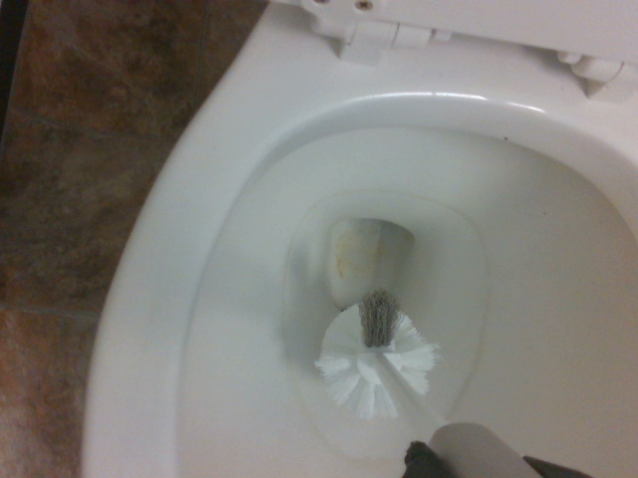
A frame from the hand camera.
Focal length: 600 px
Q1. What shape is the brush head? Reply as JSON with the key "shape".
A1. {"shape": "round"}

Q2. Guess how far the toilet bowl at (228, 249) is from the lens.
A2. The depth is 33.6 cm.

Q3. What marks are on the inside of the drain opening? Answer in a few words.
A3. Yellowish-brown stains

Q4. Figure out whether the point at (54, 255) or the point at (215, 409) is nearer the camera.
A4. The point at (215, 409), I think.

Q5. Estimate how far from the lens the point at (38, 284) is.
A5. 63.0 cm or so.

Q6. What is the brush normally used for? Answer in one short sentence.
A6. It is used for scrubbing toilets clean.

